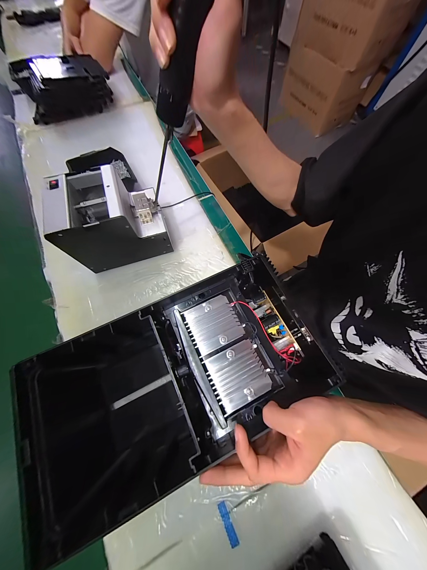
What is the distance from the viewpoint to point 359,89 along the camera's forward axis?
1408 mm

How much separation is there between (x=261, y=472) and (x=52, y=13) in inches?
67.05

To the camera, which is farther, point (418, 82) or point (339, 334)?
point (339, 334)

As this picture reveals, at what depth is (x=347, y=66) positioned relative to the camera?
1230 mm

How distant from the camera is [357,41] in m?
1.119

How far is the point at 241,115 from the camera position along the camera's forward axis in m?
0.216

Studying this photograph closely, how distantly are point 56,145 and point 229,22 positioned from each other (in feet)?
2.353

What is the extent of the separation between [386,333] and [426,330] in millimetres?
38

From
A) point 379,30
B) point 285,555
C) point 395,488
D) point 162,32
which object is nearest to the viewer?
point 162,32

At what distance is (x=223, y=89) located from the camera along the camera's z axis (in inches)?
7.15

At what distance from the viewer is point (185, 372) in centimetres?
23.3

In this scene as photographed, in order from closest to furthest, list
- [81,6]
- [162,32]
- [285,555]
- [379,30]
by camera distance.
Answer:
[162,32] → [285,555] → [81,6] → [379,30]

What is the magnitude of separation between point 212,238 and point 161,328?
242 millimetres

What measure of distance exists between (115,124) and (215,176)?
69.3 centimetres

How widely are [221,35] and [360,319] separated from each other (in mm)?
358

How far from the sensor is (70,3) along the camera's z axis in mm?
738

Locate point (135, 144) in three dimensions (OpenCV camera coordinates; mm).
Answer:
(-238, -430, 554)

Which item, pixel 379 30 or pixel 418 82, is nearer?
pixel 418 82

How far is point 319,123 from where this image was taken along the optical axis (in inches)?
62.04

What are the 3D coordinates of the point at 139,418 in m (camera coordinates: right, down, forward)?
(-0.125, 0.225, 0.305)

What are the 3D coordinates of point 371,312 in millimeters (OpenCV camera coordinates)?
(228, 40, 260)

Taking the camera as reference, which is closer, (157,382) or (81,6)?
(157,382)

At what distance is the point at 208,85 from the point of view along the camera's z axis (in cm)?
17.6
